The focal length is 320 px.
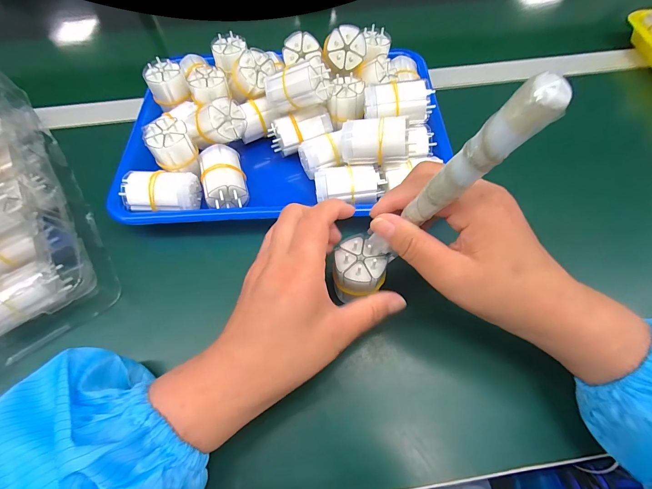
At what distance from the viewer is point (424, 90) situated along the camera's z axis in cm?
29.1

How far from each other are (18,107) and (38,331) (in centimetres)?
24.8

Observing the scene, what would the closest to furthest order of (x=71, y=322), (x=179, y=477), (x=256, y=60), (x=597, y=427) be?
(x=179, y=477) < (x=597, y=427) < (x=71, y=322) < (x=256, y=60)

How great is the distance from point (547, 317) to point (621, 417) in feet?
0.246

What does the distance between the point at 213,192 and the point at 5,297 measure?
167 mm

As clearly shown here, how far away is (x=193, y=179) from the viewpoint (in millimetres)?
300

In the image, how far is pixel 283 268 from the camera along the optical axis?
20.0 centimetres

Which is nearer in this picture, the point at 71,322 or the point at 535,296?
the point at 535,296

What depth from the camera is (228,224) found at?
322 mm

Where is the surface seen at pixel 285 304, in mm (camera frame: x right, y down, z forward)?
(-24, 35, 188)

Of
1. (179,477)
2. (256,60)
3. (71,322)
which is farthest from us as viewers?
(256,60)

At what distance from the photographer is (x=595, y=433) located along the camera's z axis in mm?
211

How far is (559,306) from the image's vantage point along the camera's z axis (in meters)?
0.177

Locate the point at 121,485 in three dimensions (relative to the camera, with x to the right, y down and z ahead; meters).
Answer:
(-0.098, 0.115, 0.152)

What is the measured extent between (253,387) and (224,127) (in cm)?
22.9

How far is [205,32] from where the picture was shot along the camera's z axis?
122.8cm

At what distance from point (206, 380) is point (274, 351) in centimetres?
4.2

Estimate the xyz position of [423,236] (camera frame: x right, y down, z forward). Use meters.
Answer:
(0.060, -0.005, 0.194)

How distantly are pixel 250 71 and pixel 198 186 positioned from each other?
12.7 cm

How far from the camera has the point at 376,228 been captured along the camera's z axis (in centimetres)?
20.5

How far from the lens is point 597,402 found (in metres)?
0.199

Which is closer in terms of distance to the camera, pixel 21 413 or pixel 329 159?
pixel 21 413

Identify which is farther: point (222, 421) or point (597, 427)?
point (597, 427)
